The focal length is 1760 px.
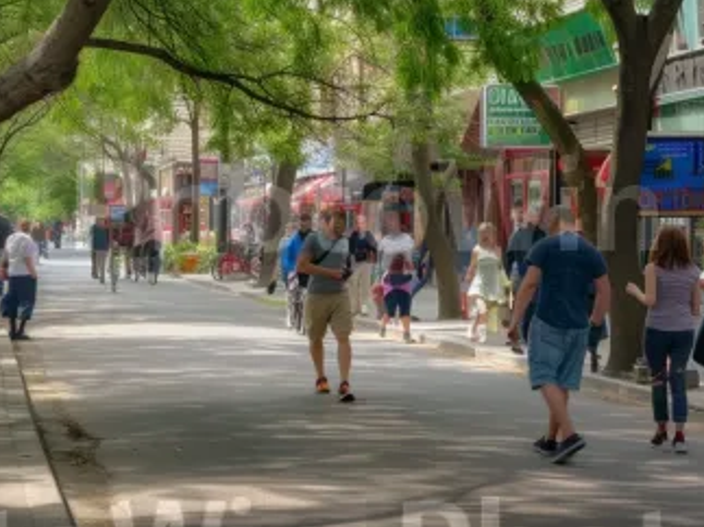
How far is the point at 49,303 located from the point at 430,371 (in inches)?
748

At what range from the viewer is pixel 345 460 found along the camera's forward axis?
12.2 m

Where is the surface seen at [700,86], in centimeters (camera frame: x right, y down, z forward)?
(511, -260, 2568)

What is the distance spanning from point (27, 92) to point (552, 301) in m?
5.49

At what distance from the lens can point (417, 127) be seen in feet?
86.6

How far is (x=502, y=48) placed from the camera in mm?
17925

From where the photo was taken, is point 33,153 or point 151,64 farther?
point 33,153

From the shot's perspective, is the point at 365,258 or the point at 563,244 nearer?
the point at 563,244

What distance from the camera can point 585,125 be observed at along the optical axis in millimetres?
32119

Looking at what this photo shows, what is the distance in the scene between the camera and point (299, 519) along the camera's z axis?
9837 millimetres

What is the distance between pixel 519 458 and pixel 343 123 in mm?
4470

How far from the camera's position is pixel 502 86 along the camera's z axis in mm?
26424

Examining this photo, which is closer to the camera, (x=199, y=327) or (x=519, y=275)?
(x=519, y=275)

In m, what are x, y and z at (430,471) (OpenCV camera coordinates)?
(0.52, 1.38, 11.71)

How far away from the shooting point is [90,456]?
42.3 feet

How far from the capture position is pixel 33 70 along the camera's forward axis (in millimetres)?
7835

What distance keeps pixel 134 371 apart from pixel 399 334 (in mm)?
8007

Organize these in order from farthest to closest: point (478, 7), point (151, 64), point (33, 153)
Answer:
point (33, 153) > point (151, 64) > point (478, 7)

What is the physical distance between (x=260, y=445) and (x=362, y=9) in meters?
3.37

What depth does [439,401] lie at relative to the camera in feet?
54.7

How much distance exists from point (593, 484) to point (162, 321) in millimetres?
20250

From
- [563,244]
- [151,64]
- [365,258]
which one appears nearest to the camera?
[563,244]

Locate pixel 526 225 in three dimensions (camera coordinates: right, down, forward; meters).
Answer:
(2.27, -0.50, 22.88)
